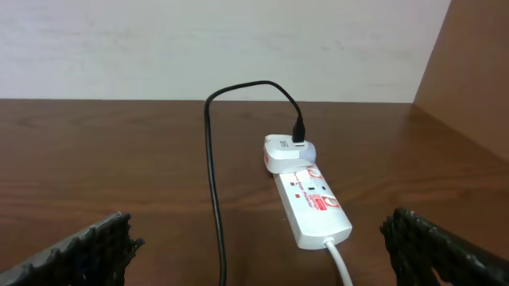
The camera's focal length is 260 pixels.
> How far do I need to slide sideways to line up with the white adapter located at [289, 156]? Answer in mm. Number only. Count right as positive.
+47
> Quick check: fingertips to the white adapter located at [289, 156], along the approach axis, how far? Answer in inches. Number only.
9.1
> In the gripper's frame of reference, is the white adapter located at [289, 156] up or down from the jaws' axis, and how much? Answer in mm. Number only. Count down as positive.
+87
